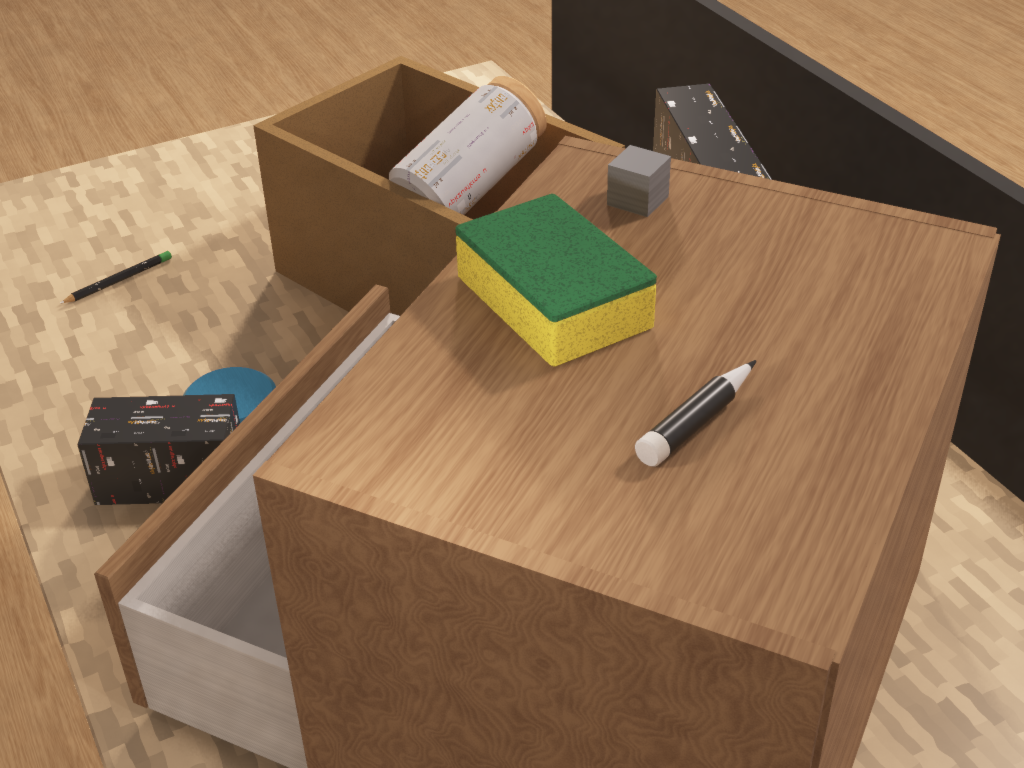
Can you tell how far the pencil at (118, 277) is from the camera?
approx. 55.5 in

depth of the sponge at (555, 278)
approx. 30.9 in

Please report the distance between the lens and pixel (787, 542).
approx. 26.3 in

From where this photo was taken, how far away is pixel (524, 57)?
approx. 150.1 in

